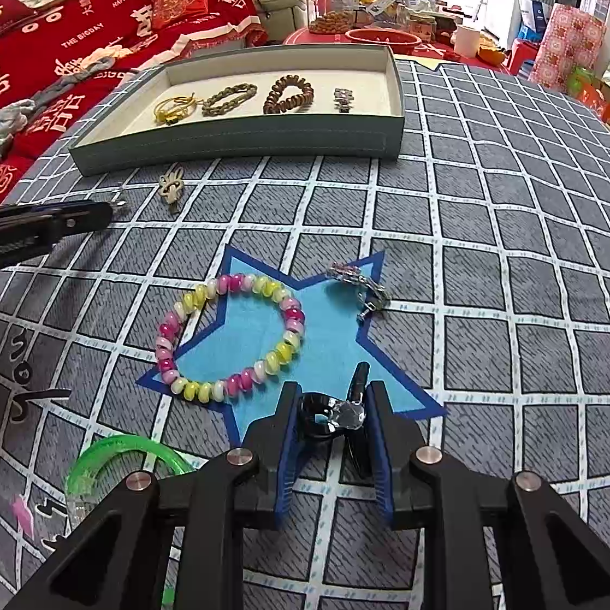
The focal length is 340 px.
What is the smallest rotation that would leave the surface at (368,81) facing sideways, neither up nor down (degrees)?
89
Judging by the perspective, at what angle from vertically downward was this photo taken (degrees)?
32
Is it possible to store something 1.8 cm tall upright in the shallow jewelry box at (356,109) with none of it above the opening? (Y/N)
Y
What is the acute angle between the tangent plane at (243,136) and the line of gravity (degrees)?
3
